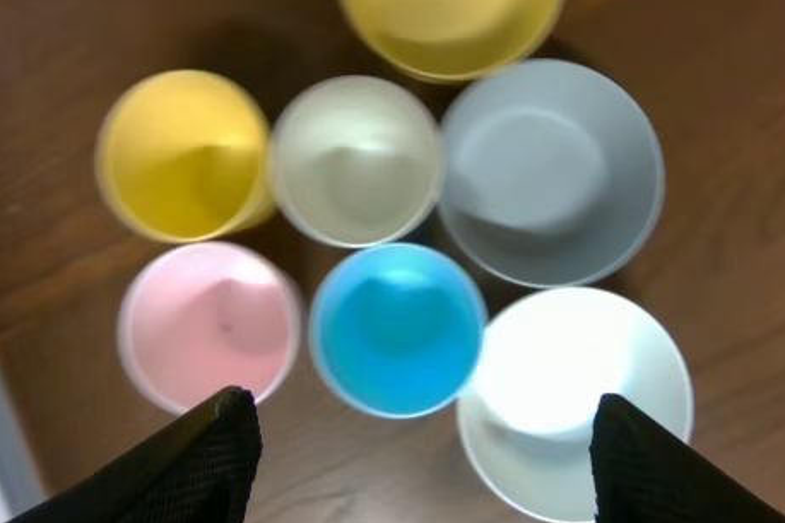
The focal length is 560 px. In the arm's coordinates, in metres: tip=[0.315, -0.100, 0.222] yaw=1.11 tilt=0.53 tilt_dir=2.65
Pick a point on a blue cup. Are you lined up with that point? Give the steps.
Blue cup: pixel (397, 320)
Going straight down, the gripper lands at: (411, 333)
Error right in the picture ~ -0.008 m
Error up in the picture ~ 0.007 m
Picture right, in the arm's axes = (cos(yaw), sin(yaw)) = (cos(1.11), sin(1.11)) = (0.445, 0.896)
Picture up, in the arm's axes = (-sin(yaw), cos(yaw)) = (-0.896, 0.445)
Move = error right * picture right + error up * picture up = -0.008 * (0.445, 0.896) + 0.007 * (-0.896, 0.445) = (-0.010, -0.004) m
Target = tip + move = (0.315, -0.100) + (-0.010, -0.004) = (0.305, -0.104) m
Distance to move = sqrt((-0.010)**2 + (-0.004)**2) = 0.011 m
Lined up (within 0.02 m)? 0.011 < 0.02, so yes
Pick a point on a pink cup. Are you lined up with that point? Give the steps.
Pink cup: pixel (211, 303)
Going straight down, the gripper lands at: (411, 333)
Error right in the picture ~ -0.116 m
Error up in the picture ~ 0.016 m
Picture right, in the arm's axes = (cos(yaw), sin(yaw)) = (cos(1.11), sin(1.11)) = (0.445, 0.896)
Picture up, in the arm's axes = (-sin(yaw), cos(yaw)) = (-0.896, 0.445)
Move = error right * picture right + error up * picture up = -0.116 * (0.445, 0.896) + 0.016 * (-0.896, 0.445) = (-0.066, -0.097) m
Target = tip + move = (0.315, -0.100) + (-0.066, -0.097) = (0.249, -0.197) m
Distance to move = sqrt((-0.066)**2 + (-0.097)**2) = 0.117 m
Lined up (within 0.02 m)? 0.117 >= 0.02, so no
